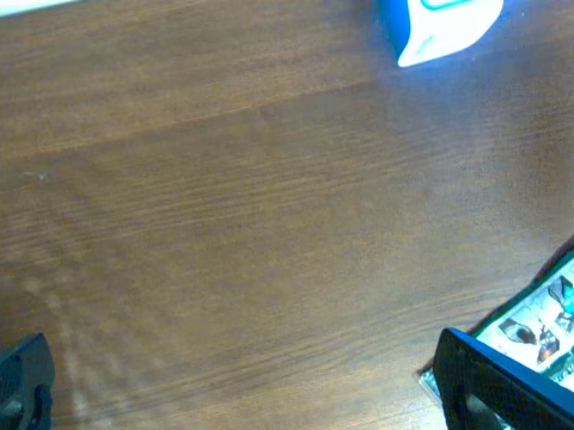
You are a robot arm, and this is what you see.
forward reach from the jaw tips to the green packet (mm) = 229
the green packet side relative to gripper (left/right) = right
